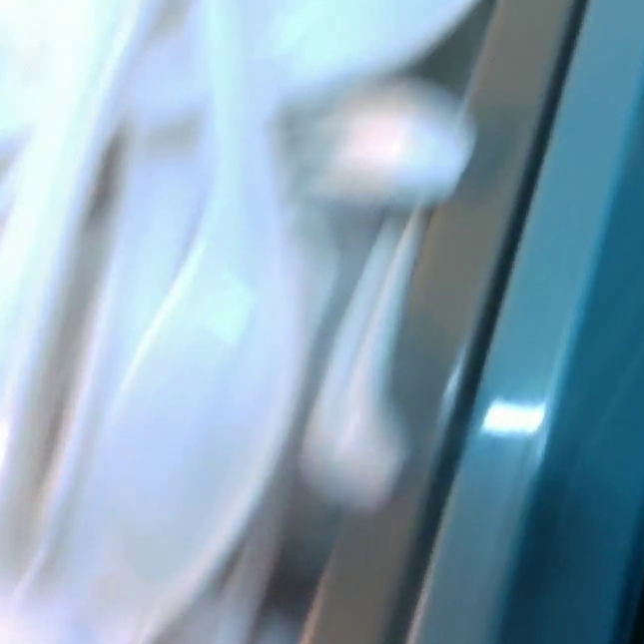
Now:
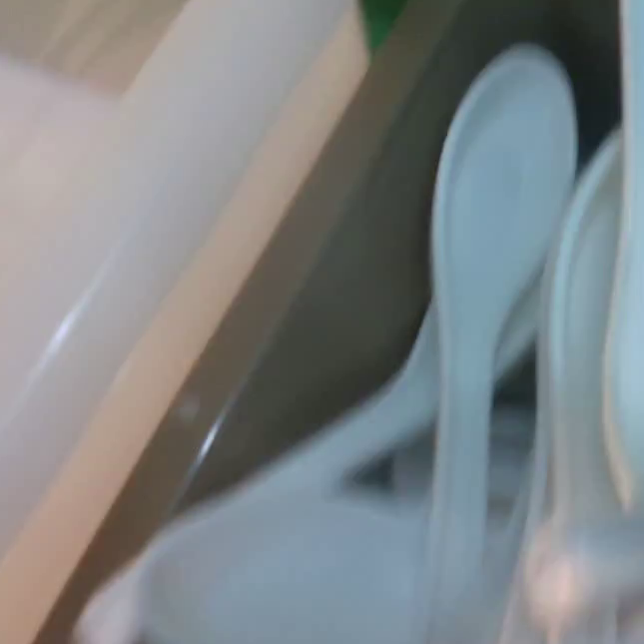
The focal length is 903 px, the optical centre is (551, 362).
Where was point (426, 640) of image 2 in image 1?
out of view
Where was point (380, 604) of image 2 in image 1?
out of view
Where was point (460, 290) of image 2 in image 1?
out of view
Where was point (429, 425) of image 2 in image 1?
out of view
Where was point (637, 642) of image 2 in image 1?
out of view
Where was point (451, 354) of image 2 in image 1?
out of view
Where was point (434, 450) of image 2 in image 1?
out of view
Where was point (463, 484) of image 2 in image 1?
out of view
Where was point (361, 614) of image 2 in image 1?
out of view
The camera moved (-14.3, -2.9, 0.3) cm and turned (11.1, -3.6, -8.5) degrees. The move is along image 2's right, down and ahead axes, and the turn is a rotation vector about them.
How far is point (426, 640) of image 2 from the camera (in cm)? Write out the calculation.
Same point in image 1: out of view, so can't triangulate
Depth by eye ≈ 16.5 cm
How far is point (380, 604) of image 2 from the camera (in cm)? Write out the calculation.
Same point in image 1: out of view, so can't triangulate
Depth by eye ≈ 16.7 cm
